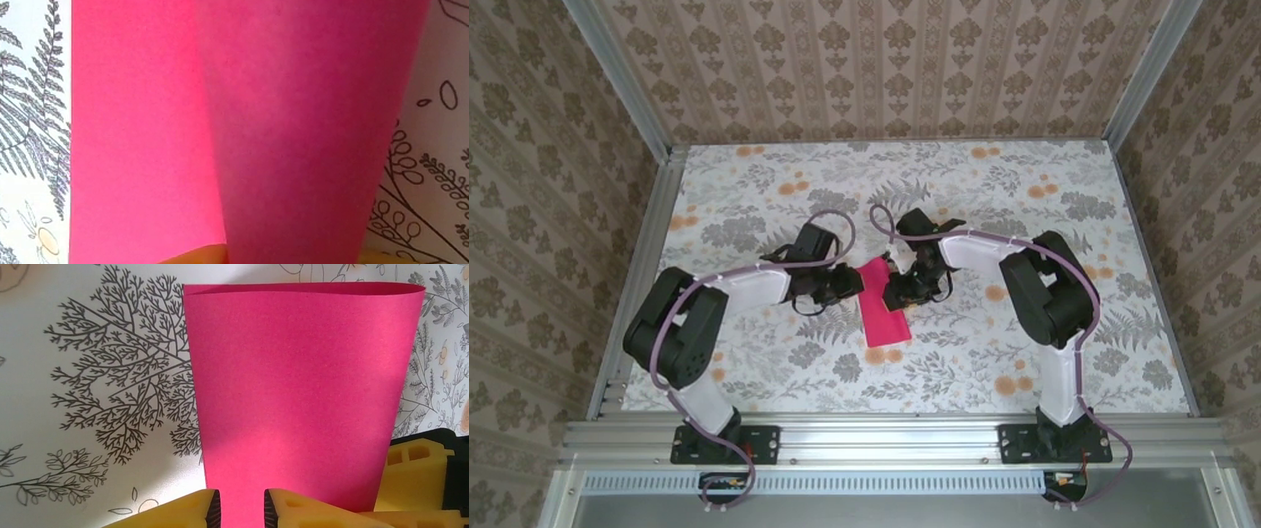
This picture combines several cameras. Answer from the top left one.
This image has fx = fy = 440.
left/right + up/down from the gripper axis to the sheet at (310,49)
(Unit: centimeters) Answer: 0.3 centimetres to the right, then 5.4 centimetres up
Camera-to-sheet at (310,49) range, in centimeters? Answer: about 5.5 centimetres
